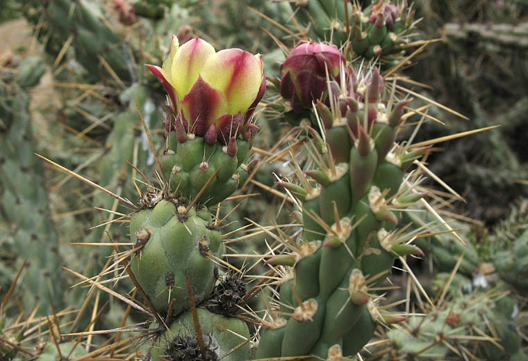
A gripper closing on the flower petal @ <235, 77> needs an opening of about 1.7 centimetres.
Width-wise, the red petal @ <203, 106> comes in at 1.4 centimetres.
The flower petal @ <235, 77> and the red petal @ <203, 106> are 1.4 centimetres apart.
From the viewpoint of this photo, the red petal @ <203, 106> is 24.6 centimetres away.
The real-world width of the green cactus stem segment @ <173, 254> is close to 2.9 centimetres.
